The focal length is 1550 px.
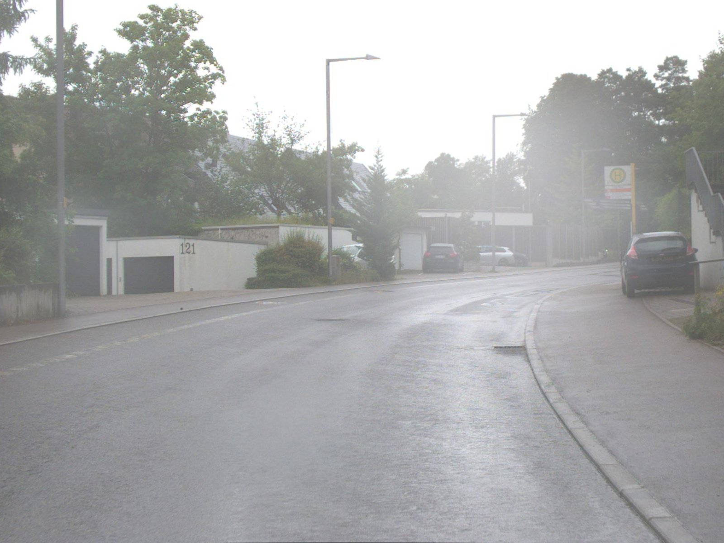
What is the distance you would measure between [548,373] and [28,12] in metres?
15.5

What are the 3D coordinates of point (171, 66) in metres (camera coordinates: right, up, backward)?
(-8.13, 8.69, -66.01)

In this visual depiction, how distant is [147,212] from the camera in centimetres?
6813

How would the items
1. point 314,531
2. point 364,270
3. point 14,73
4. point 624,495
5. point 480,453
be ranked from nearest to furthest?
1. point 314,531
2. point 624,495
3. point 480,453
4. point 14,73
5. point 364,270

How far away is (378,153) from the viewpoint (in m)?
76.4

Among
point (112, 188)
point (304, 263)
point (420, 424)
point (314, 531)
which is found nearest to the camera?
point (314, 531)

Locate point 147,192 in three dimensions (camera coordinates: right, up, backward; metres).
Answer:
(-9.06, 3.33, -65.38)

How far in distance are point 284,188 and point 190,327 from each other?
46.5 meters

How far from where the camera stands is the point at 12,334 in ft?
81.4

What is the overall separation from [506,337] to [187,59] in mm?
39718

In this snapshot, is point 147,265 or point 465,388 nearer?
point 465,388

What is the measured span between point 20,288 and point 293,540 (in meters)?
20.2

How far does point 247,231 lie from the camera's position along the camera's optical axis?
63828mm

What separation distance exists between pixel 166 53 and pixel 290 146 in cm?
1184

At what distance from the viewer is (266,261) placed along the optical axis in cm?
6200

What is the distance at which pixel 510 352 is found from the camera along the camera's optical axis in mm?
22768

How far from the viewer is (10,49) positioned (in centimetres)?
3261

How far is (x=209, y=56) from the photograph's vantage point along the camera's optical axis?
6466 centimetres

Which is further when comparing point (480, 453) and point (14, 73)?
point (14, 73)

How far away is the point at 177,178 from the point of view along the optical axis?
226 feet

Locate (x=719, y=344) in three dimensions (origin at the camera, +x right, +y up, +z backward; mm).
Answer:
(4931, -1002, -21465)

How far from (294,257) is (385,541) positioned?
153 feet
